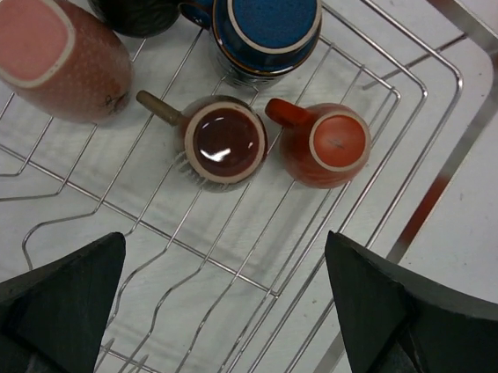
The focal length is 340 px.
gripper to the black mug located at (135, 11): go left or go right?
Left.
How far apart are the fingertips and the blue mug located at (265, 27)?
118 millimetres.
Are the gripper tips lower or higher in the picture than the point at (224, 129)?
Lower.
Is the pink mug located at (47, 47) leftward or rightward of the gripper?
Left.
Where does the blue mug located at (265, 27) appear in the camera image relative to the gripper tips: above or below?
Above.
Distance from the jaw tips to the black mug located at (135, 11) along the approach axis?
137 millimetres.
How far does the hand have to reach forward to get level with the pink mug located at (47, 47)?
76 millimetres.
